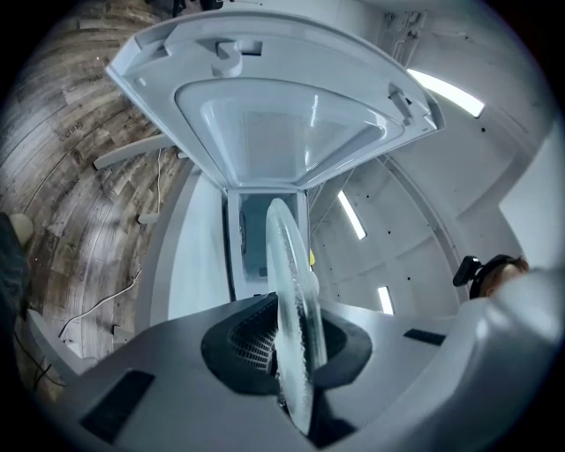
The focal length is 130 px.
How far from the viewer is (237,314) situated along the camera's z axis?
2.72 inches

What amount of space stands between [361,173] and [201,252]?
11.657 feet

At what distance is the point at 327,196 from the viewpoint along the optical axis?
370.0cm

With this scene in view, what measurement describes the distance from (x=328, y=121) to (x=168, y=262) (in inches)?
8.33

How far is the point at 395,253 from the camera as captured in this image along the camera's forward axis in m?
2.176

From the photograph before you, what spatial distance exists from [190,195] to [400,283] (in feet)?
10.945

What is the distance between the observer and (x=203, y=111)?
0.074 metres

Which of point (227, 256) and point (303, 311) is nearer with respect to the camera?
point (303, 311)

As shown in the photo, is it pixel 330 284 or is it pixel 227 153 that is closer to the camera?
pixel 227 153

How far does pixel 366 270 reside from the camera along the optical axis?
2.879 meters

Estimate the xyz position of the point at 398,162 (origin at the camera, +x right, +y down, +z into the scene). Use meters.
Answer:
(2.109, -1.149, 1.808)

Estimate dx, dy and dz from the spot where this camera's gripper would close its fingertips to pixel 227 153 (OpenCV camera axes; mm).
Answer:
(-80, -150, 46)

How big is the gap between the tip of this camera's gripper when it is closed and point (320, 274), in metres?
5.281

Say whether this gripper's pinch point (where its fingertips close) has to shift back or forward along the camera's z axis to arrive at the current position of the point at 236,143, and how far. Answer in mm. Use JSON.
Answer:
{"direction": "forward", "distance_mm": 24}

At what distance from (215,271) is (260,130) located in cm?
28.5

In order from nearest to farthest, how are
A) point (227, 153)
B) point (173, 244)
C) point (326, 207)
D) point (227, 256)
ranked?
1. point (173, 244)
2. point (227, 153)
3. point (227, 256)
4. point (326, 207)

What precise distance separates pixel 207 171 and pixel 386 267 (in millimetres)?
3379

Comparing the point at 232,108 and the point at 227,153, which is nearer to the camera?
the point at 232,108

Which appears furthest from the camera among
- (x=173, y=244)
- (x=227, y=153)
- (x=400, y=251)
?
(x=400, y=251)

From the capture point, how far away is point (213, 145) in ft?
0.419

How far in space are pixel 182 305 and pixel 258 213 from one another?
0.519 m

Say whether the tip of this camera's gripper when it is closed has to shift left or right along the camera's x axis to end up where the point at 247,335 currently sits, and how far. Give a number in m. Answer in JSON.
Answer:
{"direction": "left", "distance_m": 0.029}

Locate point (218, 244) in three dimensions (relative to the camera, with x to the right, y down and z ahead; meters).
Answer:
(-0.158, 0.047, 0.311)

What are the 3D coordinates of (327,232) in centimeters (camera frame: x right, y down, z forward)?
(157.6, 21.9, 440.4)

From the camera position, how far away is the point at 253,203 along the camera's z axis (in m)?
0.603

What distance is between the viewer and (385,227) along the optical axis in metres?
2.402

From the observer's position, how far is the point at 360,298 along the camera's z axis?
9.792 feet
